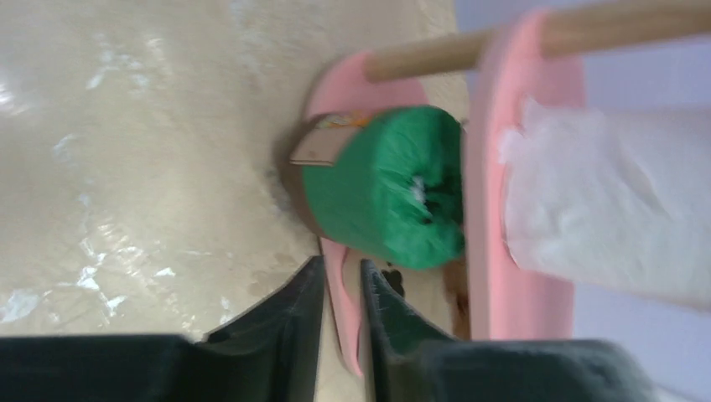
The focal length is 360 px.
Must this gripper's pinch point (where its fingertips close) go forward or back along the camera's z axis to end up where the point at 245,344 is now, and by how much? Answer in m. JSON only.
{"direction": "back", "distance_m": 0.085}

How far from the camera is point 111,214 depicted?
0.25 meters

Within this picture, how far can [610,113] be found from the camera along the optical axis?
0.684 feet

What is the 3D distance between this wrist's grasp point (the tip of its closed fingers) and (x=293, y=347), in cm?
6.7

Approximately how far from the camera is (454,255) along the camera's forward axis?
0.26 metres

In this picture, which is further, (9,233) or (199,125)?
(199,125)

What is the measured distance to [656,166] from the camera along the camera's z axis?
0.17 m

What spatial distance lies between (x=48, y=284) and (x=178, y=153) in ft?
0.38

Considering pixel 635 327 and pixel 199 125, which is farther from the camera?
pixel 635 327

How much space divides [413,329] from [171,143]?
255 millimetres

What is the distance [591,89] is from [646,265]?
35.4 cm

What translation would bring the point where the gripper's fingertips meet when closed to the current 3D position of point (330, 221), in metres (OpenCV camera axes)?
(-0.015, -0.010, 0.126)

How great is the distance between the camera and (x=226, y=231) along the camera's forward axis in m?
0.31

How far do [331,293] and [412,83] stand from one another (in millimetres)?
248

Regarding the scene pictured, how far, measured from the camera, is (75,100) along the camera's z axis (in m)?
0.23

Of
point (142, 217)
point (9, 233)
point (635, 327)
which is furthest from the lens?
point (635, 327)

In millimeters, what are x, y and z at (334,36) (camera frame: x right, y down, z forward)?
(-26, -165, 356)

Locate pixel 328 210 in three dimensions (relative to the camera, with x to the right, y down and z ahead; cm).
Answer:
(-2.3, 0.6, 26.9)

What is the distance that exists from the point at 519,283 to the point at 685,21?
0.18 meters

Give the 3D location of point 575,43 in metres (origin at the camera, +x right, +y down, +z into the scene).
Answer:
(0.132, -0.097, 0.219)

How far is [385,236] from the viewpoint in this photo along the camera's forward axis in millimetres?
232

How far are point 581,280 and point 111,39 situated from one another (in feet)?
1.09

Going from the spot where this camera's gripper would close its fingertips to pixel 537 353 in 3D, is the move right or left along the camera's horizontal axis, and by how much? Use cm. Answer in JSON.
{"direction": "right", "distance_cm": 2.3}

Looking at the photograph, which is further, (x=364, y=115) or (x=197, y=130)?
(x=197, y=130)

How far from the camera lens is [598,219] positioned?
0.19 meters

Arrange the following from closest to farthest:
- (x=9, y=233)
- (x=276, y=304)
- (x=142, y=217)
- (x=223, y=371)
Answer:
(x=223, y=371) → (x=276, y=304) → (x=9, y=233) → (x=142, y=217)

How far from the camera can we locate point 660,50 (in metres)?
0.39
